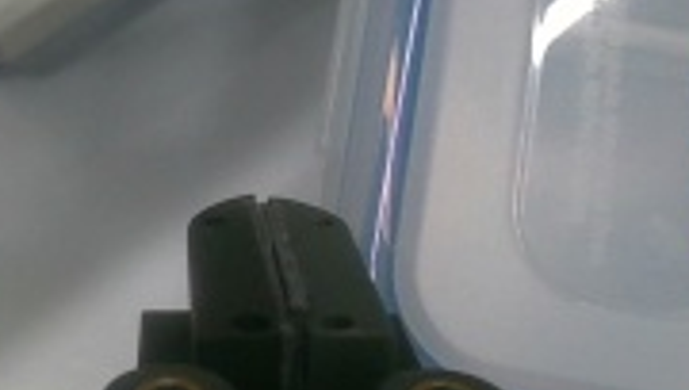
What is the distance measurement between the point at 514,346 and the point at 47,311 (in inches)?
3.08

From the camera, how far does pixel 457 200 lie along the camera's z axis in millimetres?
151

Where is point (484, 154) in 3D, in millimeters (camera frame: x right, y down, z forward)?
(24, -7, 156)

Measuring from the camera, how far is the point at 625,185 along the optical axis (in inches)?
6.22

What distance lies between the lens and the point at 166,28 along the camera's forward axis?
0.16 metres

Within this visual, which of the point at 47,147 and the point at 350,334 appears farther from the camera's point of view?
the point at 47,147

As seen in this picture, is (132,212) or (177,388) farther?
(132,212)

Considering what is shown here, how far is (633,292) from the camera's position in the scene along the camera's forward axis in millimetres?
150

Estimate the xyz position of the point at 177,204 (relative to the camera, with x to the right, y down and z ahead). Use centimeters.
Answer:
(-3.0, 0.2, 14.5)

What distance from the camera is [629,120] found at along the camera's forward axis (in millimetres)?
163

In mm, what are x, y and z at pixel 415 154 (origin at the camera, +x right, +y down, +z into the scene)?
(12, -7, 152)

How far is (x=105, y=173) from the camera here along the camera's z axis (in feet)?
0.47

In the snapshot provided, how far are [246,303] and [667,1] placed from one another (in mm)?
121

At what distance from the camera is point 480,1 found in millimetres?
167

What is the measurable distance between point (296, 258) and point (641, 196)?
0.08m

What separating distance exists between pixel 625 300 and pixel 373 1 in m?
0.07

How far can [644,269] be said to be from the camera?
15.2cm

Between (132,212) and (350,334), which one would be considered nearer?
(350,334)

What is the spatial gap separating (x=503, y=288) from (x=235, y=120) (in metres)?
0.06

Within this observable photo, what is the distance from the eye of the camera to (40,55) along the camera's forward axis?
0.15 meters

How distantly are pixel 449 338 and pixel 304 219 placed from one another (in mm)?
39
